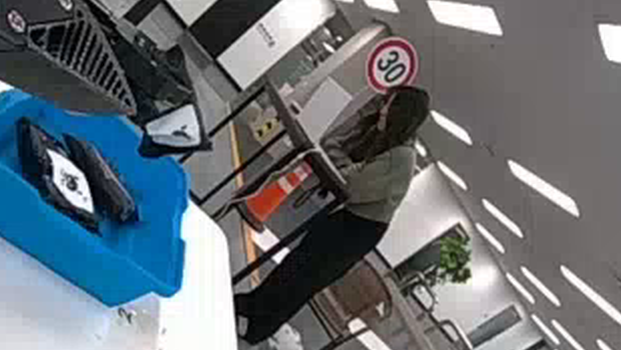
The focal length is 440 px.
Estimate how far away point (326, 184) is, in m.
1.856
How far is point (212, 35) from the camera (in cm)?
606.0
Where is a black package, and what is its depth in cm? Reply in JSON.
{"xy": [113, 200], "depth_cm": 56.9}
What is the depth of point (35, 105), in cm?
52.9
